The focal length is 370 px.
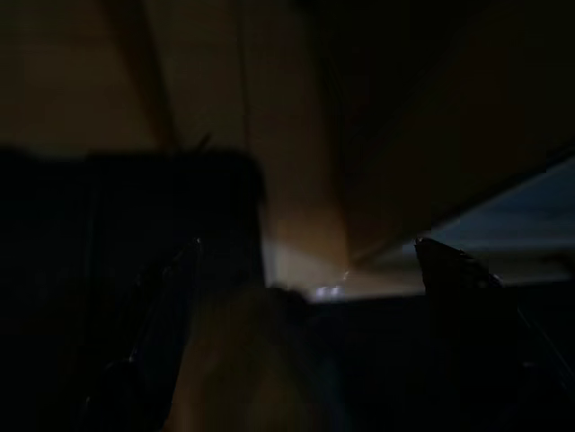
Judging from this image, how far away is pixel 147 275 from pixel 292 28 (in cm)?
78.2

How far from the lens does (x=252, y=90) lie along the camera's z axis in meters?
0.619

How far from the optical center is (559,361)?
0.064m

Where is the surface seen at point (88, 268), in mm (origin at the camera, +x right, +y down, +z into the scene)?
(-227, 60, 404)

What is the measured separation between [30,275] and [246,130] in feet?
1.108

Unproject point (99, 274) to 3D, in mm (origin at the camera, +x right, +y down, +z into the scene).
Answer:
(-215, 67, 404)

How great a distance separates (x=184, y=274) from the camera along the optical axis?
9.7 centimetres

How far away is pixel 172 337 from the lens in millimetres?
85

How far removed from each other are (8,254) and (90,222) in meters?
0.084

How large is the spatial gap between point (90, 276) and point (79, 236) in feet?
0.166

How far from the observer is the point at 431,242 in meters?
0.106

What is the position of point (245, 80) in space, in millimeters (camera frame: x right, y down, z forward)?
(-81, -229, 626)

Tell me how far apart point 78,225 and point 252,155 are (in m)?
0.247

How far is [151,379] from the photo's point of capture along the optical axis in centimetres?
7.2

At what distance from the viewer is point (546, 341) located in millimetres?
68

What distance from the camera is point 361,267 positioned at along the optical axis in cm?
51.0

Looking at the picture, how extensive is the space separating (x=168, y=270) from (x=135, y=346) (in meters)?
0.022

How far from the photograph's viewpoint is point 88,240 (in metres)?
0.416
